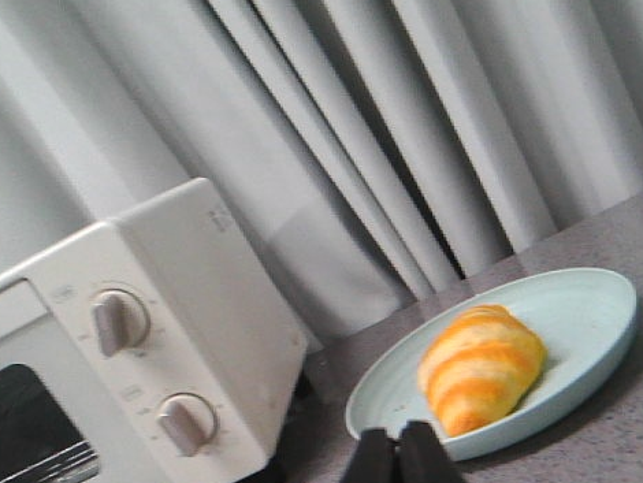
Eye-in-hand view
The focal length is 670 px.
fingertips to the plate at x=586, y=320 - 350 mm
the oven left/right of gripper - left
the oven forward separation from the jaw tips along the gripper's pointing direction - 268 mm
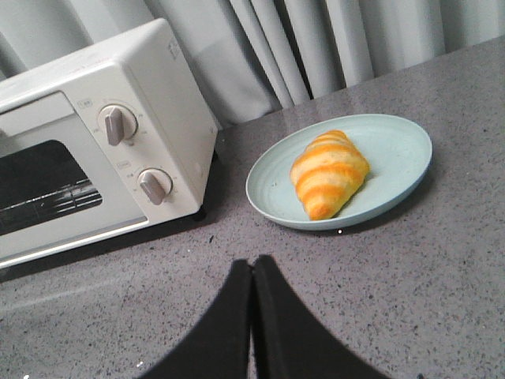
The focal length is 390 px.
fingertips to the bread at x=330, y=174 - 275 mm
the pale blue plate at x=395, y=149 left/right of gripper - right
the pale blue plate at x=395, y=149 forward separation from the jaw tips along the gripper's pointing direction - 315 mm
